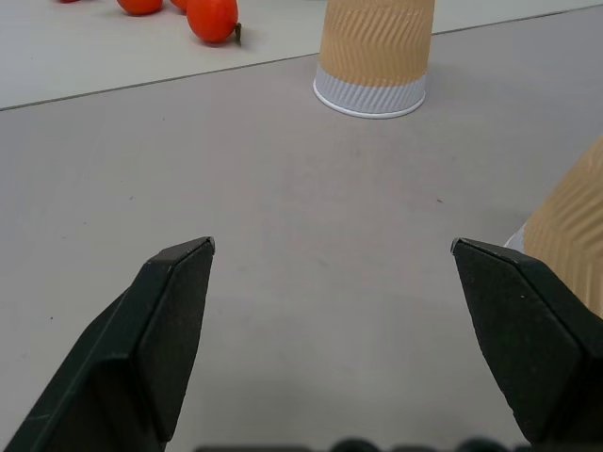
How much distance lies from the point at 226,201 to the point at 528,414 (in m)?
0.14

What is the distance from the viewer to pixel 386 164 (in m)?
0.20

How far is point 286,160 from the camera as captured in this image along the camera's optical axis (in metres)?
0.20

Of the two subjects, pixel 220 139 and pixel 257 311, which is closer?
pixel 257 311

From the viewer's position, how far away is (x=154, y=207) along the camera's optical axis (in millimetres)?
178

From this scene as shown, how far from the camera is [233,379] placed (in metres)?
0.12

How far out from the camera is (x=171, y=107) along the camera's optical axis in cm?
23.9

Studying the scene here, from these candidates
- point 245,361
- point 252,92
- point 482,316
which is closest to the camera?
point 482,316

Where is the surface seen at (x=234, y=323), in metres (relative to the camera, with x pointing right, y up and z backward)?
(-0.024, -0.034, -0.133)

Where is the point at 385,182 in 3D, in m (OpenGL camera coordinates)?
(0.042, 0.024, -0.189)

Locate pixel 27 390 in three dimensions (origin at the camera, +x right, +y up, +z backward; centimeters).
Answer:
(-9.0, -5.3, -12.1)

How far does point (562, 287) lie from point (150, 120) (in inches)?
8.98

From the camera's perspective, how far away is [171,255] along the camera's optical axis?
0.08 meters

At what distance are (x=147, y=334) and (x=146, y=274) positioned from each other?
15 mm

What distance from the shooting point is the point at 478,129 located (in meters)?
0.22

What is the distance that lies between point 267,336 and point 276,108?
0.16 meters

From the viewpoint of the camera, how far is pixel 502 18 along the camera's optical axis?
336mm

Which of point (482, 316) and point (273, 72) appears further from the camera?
point (273, 72)

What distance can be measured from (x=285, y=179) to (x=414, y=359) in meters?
0.11

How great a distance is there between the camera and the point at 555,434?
0.07 meters

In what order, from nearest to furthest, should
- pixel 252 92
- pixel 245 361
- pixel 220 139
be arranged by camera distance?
pixel 245 361 < pixel 220 139 < pixel 252 92

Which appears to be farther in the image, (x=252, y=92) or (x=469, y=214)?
(x=252, y=92)

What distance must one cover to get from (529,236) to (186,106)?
20.6 cm
